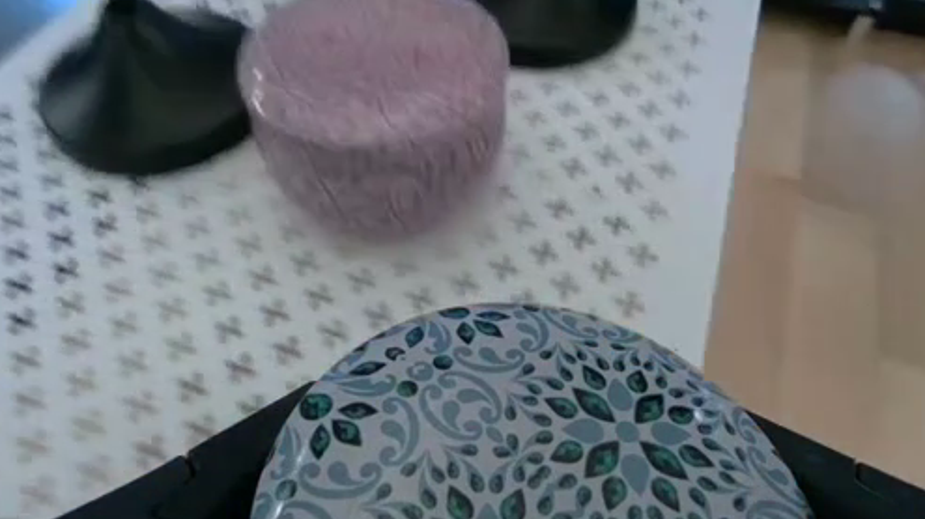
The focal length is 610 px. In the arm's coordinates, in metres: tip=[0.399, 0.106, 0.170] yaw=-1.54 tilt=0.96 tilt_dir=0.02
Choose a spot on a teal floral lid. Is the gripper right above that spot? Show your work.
Teal floral lid: at (520, 476)
Going straight down, the gripper lands at: (496, 410)
Offset right in the image ≈ -0.002 m
Offset up in the image ≈ -0.025 m
Image right, in the arm's axes = (cos(yaw), sin(yaw)) = (cos(-1.54), sin(-1.54)) = (0.031, -1.000)
Image up, in the arm's axes = (-sin(yaw), cos(yaw)) = (1.000, 0.031)
Move = offset right × image right + offset up × image up = -0.002 × (0.031, -1.000) + (-0.025) × (1.000, 0.031) = (-0.025, 0.001) m
Target = tip + move = (0.399, 0.106) + (-0.025, 0.001) = (0.374, 0.107) m
Distance to move = √((-0.025)² + 0.001²) = 0.025 m
Lined up (within 0.02 m)? 0.025 ≥ 0.02, so no
